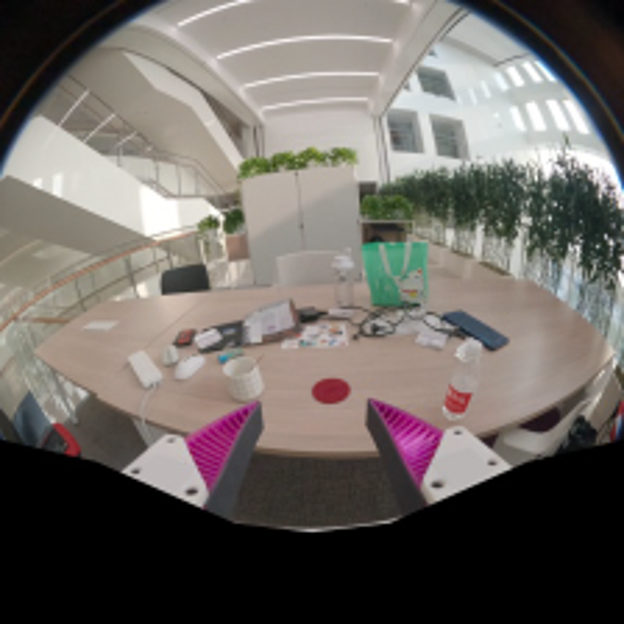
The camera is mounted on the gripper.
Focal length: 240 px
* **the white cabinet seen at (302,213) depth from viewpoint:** 114.1 in
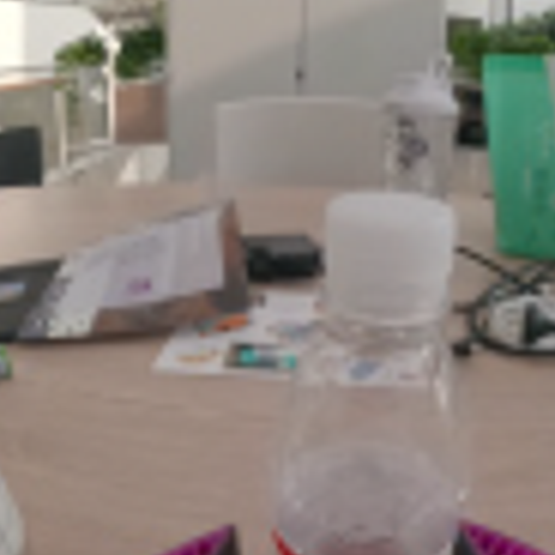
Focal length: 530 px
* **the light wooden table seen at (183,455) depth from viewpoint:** 11.6 in
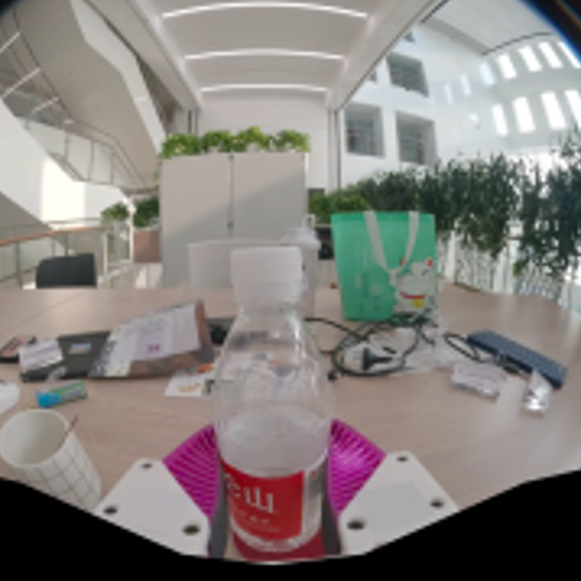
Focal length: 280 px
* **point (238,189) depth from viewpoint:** 103.4 in
